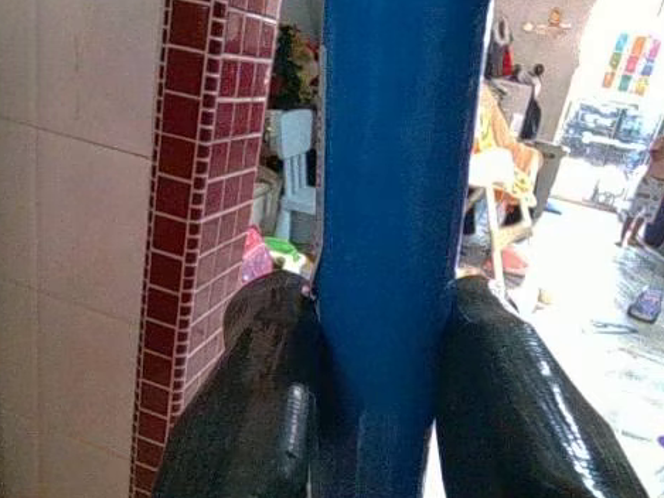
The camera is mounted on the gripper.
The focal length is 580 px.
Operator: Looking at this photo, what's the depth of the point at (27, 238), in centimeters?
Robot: 82.4
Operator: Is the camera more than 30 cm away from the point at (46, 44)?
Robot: yes
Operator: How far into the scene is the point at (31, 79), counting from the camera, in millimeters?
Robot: 746
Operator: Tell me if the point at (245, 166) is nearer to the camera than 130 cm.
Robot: yes
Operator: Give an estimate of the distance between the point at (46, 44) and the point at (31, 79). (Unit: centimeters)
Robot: 5.2
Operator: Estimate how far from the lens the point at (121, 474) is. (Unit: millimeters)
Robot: 890
